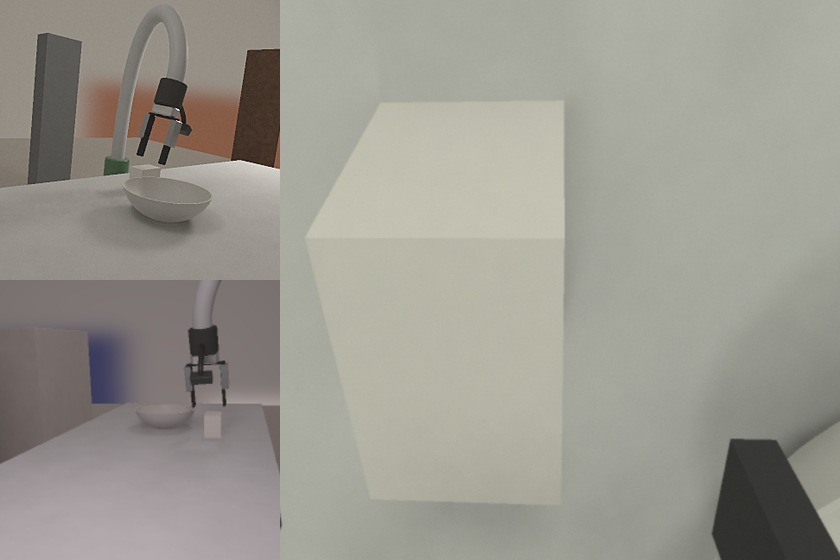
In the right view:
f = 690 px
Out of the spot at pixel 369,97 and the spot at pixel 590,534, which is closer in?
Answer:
spot at pixel 369,97
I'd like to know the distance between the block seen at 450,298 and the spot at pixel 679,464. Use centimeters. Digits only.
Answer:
14.8
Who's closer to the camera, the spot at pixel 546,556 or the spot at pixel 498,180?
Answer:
spot at pixel 498,180
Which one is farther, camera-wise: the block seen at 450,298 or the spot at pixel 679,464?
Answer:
spot at pixel 679,464
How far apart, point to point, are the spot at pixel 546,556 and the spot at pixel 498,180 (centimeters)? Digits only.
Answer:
19.6
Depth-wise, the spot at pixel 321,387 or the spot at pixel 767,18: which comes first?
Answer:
spot at pixel 767,18
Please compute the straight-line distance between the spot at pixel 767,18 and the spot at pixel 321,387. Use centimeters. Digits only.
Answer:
17.0
